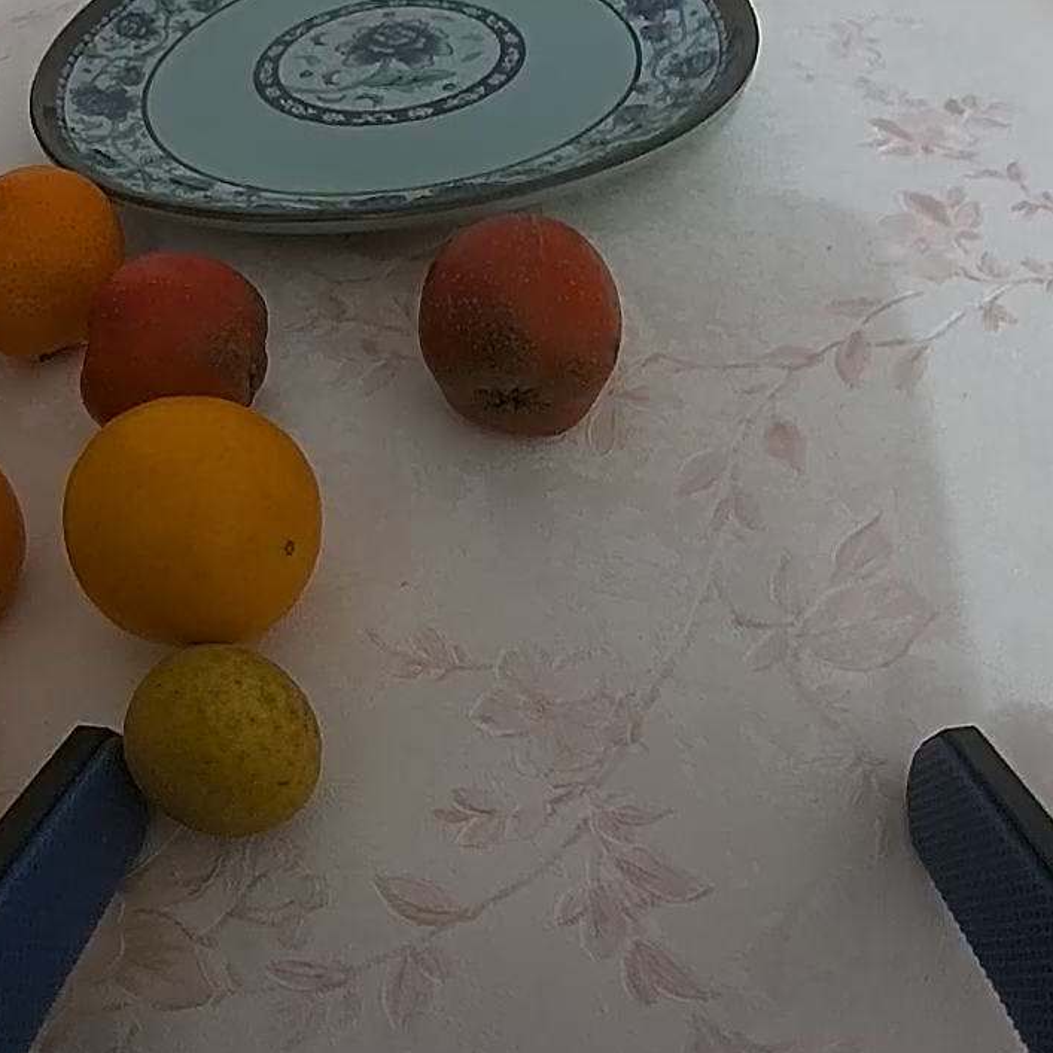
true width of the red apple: 3.0 centimetres
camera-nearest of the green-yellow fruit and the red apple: the green-yellow fruit
